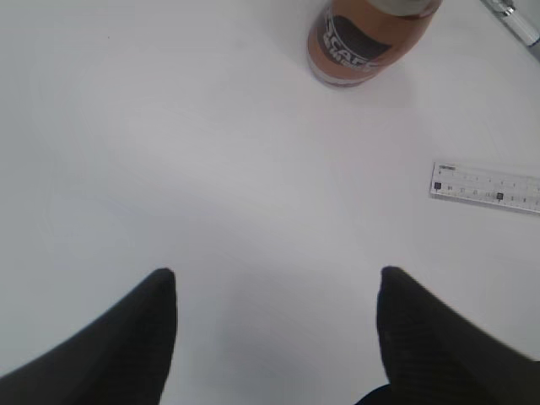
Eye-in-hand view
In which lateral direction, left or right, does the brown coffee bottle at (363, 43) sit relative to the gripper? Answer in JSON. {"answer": "right"}
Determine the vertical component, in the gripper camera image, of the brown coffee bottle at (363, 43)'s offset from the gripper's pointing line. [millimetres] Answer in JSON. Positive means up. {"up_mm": 65}
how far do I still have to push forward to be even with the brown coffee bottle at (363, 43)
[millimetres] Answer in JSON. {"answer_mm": 141}
